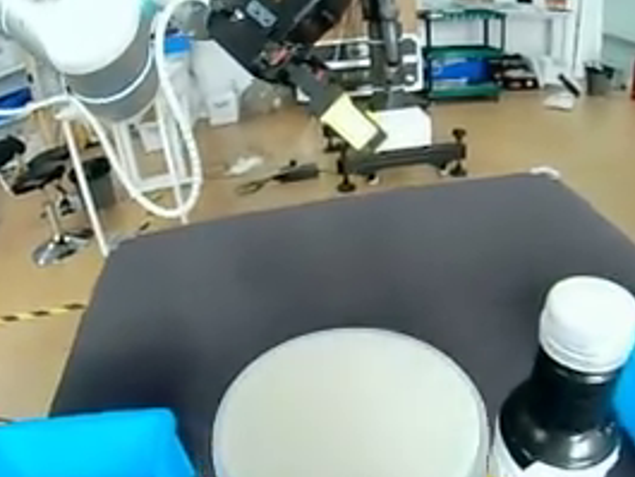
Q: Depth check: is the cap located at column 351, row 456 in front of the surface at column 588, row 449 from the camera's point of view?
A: yes
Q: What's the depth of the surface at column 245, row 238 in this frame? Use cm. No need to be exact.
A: 67 centimeters
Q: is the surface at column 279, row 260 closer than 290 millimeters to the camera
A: no
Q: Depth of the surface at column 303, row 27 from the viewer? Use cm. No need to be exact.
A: 41 centimeters
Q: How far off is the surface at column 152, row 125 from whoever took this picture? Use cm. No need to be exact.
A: 341 centimeters
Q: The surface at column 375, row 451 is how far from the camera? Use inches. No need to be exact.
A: 3 inches
